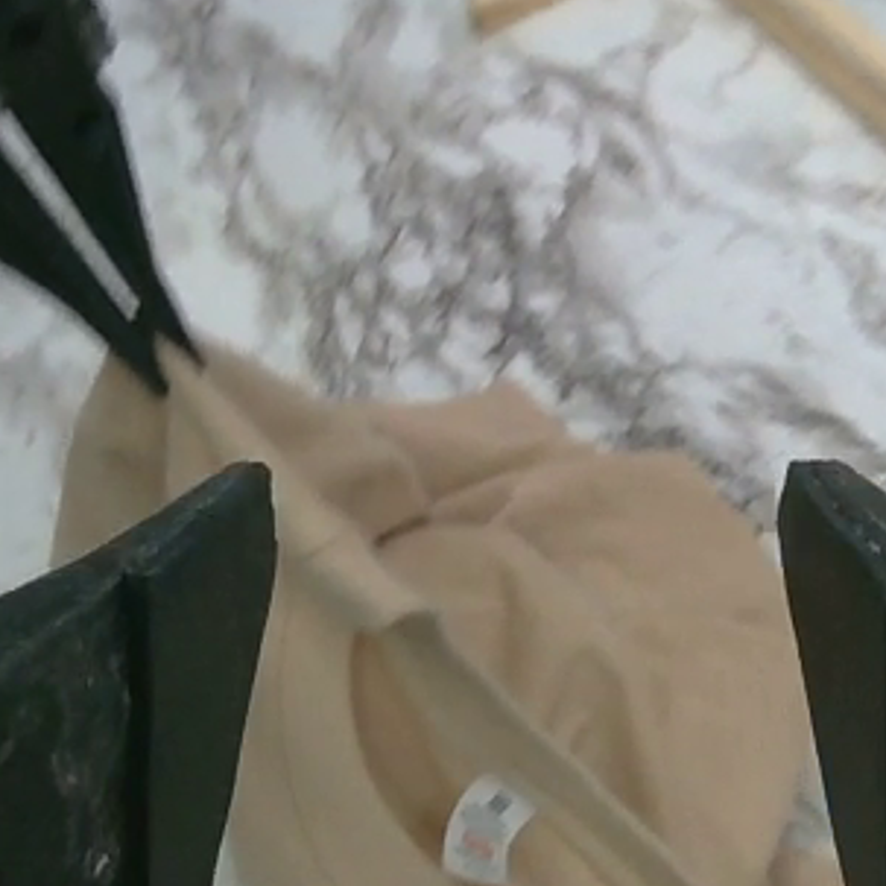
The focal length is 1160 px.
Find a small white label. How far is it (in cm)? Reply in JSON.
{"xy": [489, 817], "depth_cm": 34.4}
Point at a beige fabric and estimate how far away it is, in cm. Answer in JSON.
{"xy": [559, 624], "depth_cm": 41.8}
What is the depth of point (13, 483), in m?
0.520
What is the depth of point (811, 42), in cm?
62.1
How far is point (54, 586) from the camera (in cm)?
10.0
